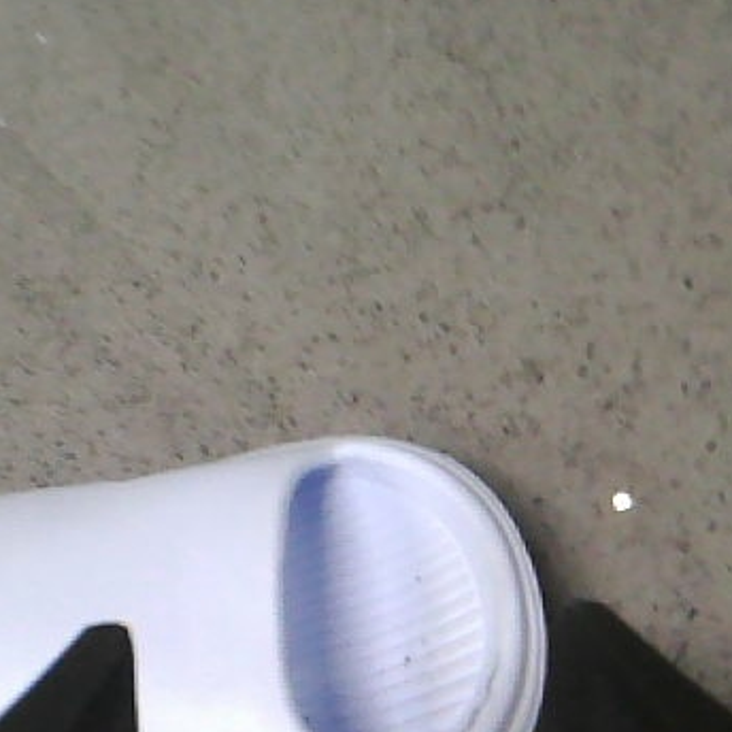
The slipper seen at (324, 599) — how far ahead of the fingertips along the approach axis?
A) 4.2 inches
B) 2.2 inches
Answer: A
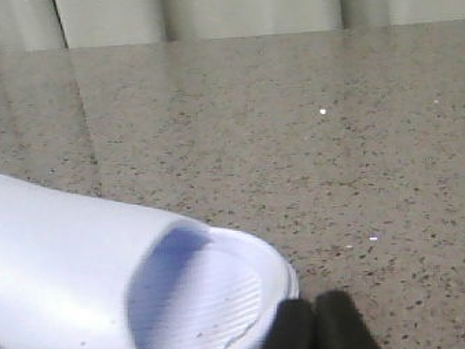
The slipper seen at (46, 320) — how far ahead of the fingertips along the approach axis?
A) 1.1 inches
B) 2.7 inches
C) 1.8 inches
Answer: B
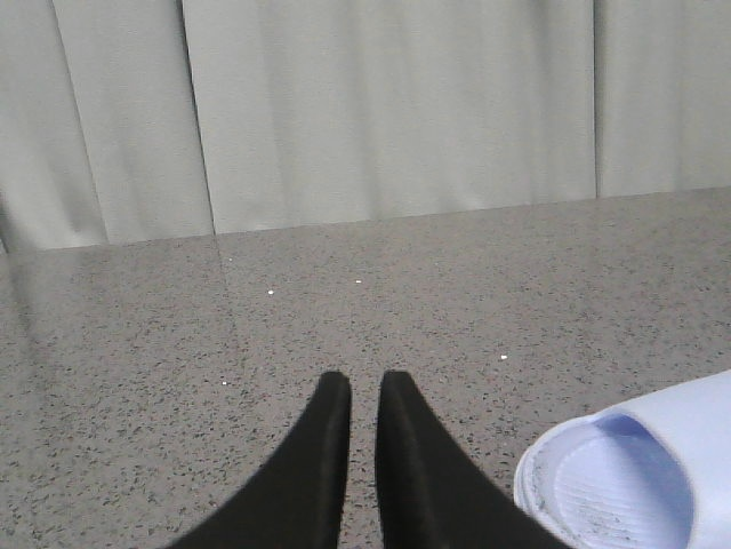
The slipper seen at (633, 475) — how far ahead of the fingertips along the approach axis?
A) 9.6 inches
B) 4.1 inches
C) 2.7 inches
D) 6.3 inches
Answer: C
